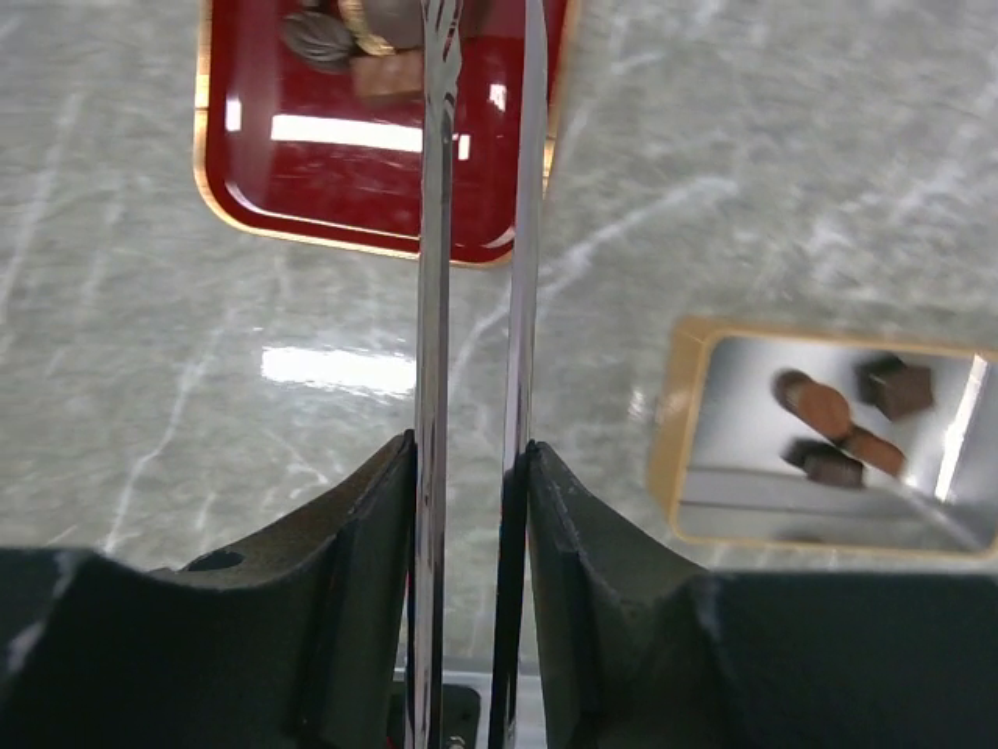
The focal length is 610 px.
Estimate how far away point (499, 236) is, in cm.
32.3
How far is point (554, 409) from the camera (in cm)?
35.5
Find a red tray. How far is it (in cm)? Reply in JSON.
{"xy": [303, 163], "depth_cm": 31.0}
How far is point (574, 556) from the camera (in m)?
0.08
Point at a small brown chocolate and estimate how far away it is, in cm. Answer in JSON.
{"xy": [895, 386], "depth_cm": 34.0}
